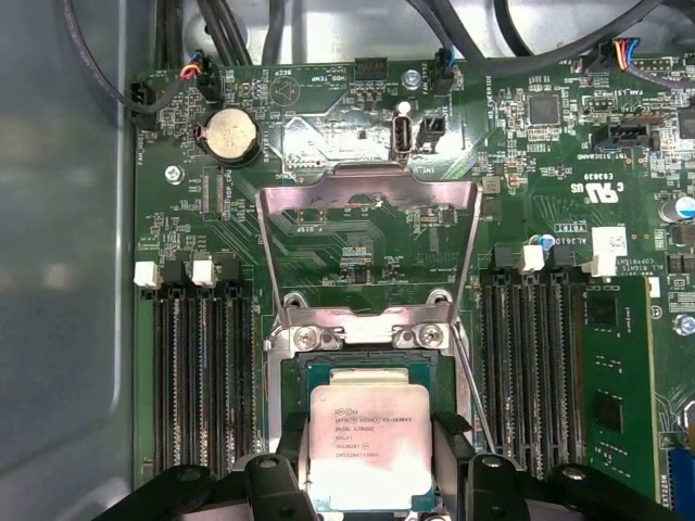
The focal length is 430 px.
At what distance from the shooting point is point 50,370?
125 mm

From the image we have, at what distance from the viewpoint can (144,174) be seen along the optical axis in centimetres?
17.0

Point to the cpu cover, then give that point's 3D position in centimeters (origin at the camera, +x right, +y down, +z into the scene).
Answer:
(350, 188), at (0.1, -2.1, 11.6)

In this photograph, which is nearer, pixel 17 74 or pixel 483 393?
pixel 17 74

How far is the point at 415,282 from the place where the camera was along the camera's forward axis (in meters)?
0.165

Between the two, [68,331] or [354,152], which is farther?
[354,152]

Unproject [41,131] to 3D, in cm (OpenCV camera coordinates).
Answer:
(-8.8, -3.9, 12.4)

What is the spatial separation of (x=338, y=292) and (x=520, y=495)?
0.092 m

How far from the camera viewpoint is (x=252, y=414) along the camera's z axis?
162 mm

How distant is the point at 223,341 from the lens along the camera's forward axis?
0.163 m

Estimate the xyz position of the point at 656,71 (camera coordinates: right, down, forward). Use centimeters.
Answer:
(12.4, -7.7, 16.9)

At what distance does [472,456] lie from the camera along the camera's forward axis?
118 millimetres

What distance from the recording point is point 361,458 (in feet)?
0.503

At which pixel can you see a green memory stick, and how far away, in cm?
(619, 370), 13.8 cm

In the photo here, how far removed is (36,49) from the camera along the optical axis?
0.122 meters

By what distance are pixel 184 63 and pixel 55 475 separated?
0.166 meters

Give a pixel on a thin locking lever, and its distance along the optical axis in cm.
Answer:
(475, 384), 16.1 cm

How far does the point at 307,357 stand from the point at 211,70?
0.112 m

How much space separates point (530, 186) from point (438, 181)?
0.119 ft
